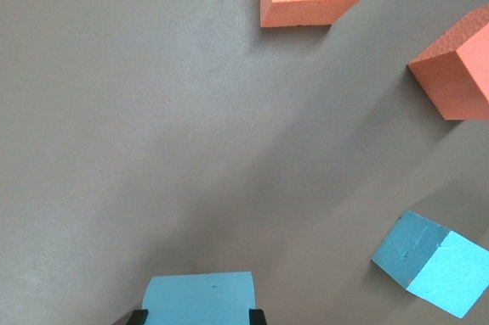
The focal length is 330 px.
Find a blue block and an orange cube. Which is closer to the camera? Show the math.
Blue block: pixel (440, 266), depth ≈ 25.8 cm
Orange cube: pixel (451, 70), depth ≈ 23.4 cm
Comparison: 23.4 < 25.8
Answer: orange cube
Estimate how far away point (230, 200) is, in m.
0.303
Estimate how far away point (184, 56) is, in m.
0.271
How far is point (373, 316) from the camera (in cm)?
33.8
